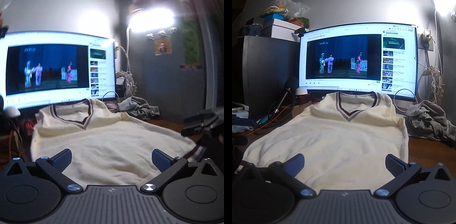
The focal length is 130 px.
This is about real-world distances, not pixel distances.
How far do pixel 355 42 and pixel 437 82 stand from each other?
40.5 centimetres

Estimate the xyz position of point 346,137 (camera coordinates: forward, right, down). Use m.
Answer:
(0.361, 0.009, 0.072)

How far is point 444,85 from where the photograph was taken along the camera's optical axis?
385 millimetres

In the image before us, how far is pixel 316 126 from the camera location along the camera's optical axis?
43.9 centimetres

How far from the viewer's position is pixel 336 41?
1.863ft

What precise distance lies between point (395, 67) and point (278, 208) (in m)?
0.573

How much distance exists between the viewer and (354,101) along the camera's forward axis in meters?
0.574

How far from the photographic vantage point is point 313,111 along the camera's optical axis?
537 millimetres

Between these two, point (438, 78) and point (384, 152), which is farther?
point (438, 78)

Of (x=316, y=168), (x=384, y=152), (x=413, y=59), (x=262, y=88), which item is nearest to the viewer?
(x=316, y=168)

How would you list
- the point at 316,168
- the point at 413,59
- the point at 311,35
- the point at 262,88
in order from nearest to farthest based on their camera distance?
the point at 316,168 < the point at 413,59 < the point at 262,88 < the point at 311,35

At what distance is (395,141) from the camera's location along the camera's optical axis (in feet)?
1.049

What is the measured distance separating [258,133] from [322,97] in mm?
348

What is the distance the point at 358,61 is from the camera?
1.816 feet

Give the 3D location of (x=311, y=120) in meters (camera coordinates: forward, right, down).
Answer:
(0.490, -0.129, 0.032)

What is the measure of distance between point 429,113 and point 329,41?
0.555 meters

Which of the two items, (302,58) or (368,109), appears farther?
(302,58)

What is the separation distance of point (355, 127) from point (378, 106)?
157 millimetres

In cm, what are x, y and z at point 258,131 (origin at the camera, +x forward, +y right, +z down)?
(40.0, -32.0, 6.7)

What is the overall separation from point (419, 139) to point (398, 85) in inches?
9.97

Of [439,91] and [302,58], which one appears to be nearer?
[439,91]

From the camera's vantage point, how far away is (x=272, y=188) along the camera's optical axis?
4.8 centimetres

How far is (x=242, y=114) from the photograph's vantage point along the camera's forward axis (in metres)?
0.385
